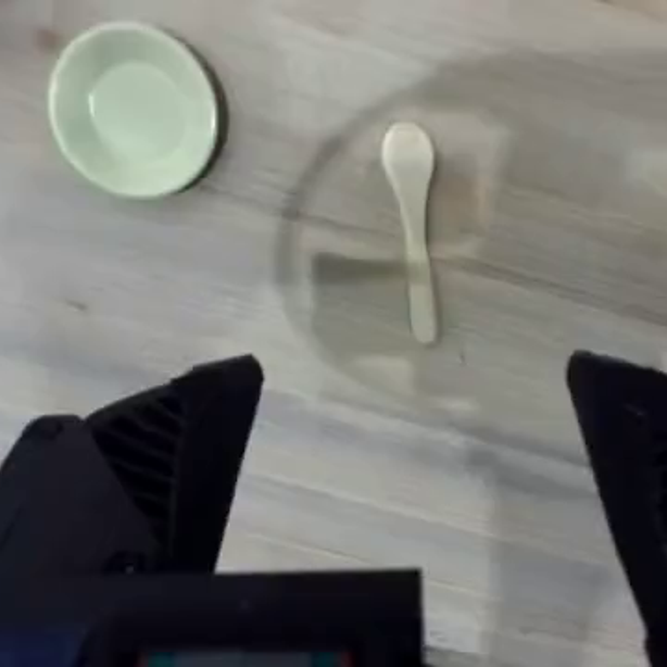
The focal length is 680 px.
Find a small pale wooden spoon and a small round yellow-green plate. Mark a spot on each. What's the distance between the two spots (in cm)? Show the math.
Small pale wooden spoon: at (406, 151), depth ≈ 32.6 cm
Small round yellow-green plate: at (134, 93), depth ≈ 32.1 cm
Offset across the image ≈ 13.1 cm
Depth offset = 32.6 - 32.1 = 0.5 cm
Total distance = √(offset across the image² + depth offset²) = √(13.1² + 0.5²) = 13.1 cm
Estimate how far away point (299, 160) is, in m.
0.331
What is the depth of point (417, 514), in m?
0.387
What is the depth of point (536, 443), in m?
0.372
